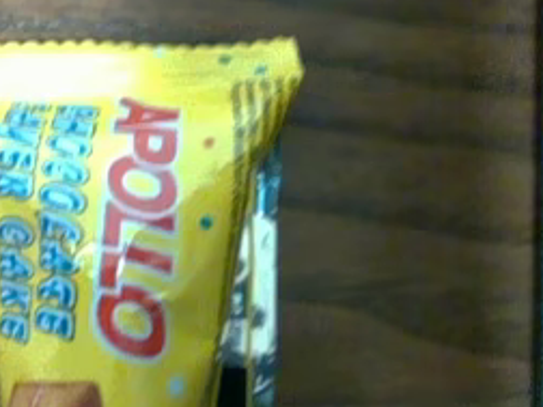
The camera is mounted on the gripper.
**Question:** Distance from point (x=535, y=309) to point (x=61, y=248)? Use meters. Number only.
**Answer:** 0.083

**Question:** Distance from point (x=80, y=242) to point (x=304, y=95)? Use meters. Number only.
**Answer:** 0.051

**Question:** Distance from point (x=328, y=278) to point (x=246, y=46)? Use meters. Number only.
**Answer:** 0.040

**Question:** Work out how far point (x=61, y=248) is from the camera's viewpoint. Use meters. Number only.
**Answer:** 0.082

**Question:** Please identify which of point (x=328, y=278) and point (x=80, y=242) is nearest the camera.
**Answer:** point (x=80, y=242)

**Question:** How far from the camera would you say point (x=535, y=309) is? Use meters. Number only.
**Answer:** 0.128

